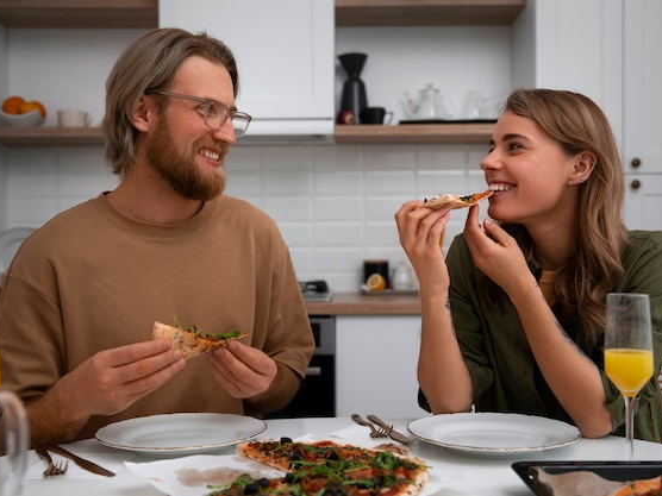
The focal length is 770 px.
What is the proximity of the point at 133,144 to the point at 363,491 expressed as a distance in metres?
1.30

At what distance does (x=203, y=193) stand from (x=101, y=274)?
0.31 metres

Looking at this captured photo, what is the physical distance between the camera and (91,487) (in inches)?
46.1

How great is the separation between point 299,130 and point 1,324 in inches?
78.8

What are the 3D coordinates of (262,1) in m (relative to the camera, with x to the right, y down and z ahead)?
(-0.31, -1.12, 3.47)

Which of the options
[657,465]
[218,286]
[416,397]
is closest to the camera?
[657,465]

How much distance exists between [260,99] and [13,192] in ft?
4.65

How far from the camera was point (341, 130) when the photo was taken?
139 inches

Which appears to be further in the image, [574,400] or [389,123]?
[389,123]

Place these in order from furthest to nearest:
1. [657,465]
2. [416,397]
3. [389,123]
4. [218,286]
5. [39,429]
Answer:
[389,123] > [416,397] > [218,286] > [39,429] > [657,465]

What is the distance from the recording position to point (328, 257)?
3.93m

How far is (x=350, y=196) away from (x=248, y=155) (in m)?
0.56

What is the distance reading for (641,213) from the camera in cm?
346

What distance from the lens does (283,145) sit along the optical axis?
12.7 ft

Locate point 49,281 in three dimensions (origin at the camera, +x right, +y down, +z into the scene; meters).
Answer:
(-0.65, 0.08, 1.78)

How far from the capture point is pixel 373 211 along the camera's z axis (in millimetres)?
3911

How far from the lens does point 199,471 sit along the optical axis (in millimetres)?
1169

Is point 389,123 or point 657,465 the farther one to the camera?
point 389,123

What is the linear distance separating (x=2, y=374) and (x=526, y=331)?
3.72 feet

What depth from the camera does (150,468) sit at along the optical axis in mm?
1152

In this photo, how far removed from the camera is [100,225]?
73.9 inches

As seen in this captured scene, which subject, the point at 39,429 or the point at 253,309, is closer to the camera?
the point at 39,429

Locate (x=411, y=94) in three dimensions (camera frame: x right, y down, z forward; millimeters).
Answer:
(410, -784, 3901)
